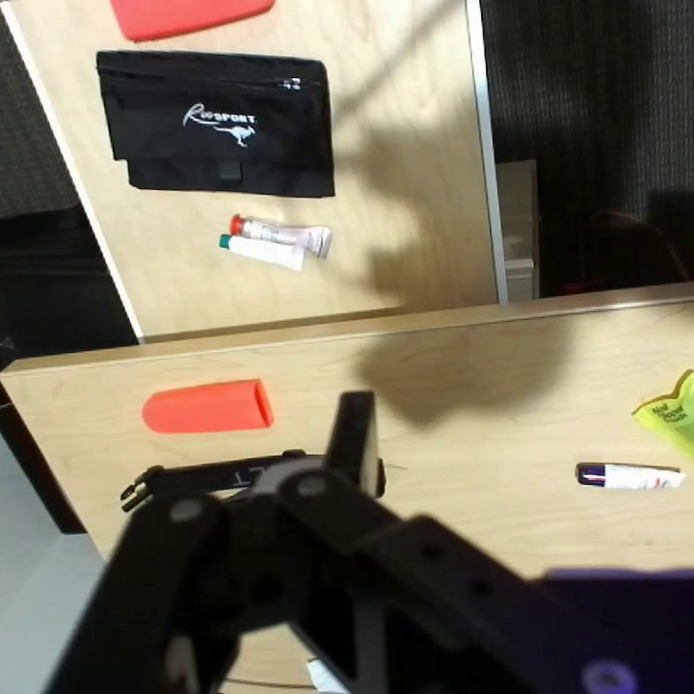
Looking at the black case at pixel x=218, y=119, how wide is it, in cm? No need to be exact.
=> 10cm
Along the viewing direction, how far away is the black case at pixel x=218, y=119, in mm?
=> 532mm
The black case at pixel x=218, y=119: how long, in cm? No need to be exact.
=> 17cm
